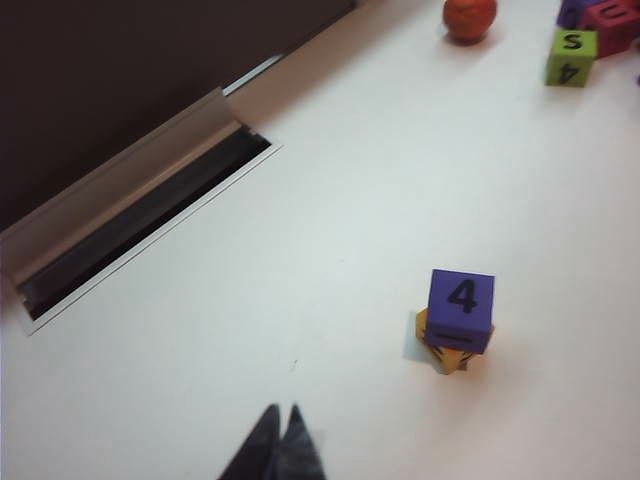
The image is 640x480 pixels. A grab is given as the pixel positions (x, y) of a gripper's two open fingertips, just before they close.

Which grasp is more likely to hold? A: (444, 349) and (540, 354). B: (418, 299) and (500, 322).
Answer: B

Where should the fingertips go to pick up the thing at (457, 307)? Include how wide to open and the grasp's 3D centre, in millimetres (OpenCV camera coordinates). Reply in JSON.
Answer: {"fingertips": [[415, 310], [501, 325]], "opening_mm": 72, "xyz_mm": [111, 67, 394]}

